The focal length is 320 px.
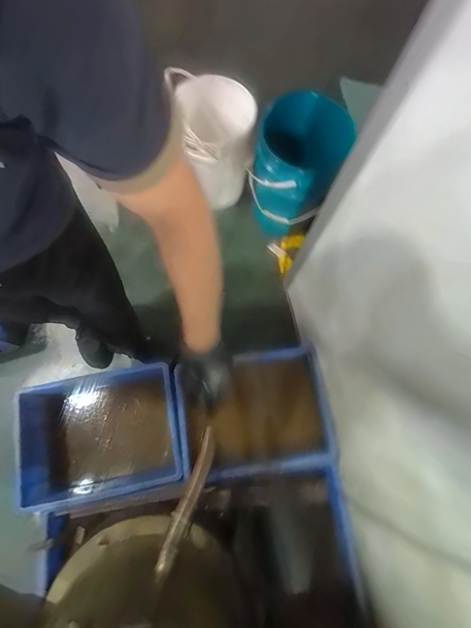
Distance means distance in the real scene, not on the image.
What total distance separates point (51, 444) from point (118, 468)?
9.42 inches

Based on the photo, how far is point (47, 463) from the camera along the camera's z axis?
1043 millimetres

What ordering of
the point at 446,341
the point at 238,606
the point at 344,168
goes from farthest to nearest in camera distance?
the point at 344,168, the point at 238,606, the point at 446,341

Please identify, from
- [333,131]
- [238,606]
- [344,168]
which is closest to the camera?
[238,606]

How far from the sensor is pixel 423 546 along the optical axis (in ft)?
2.266

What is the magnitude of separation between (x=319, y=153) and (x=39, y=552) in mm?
1477

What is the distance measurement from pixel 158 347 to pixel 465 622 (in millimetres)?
1061

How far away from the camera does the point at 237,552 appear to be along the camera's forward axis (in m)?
0.939

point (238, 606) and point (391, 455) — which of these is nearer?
point (391, 455)

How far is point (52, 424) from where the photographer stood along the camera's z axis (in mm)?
1123

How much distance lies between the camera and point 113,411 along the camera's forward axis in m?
1.226

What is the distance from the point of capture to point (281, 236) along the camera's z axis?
1.345m

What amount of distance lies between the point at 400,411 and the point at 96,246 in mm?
716

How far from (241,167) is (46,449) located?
116.7 cm

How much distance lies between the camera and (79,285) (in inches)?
27.37

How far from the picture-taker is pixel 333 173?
3.134 feet

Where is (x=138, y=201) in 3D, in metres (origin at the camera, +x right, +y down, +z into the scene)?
(-0.099, -0.115, 0.330)

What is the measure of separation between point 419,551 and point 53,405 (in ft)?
3.804

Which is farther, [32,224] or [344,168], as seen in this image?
[344,168]

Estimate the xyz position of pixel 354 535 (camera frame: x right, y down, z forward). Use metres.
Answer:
(0.340, 0.632, 0.922)

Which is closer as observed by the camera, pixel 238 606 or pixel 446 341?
pixel 446 341

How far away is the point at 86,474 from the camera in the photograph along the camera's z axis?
105.6 centimetres

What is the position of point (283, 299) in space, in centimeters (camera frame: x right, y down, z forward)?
(20.4, -6.2, 138.2)
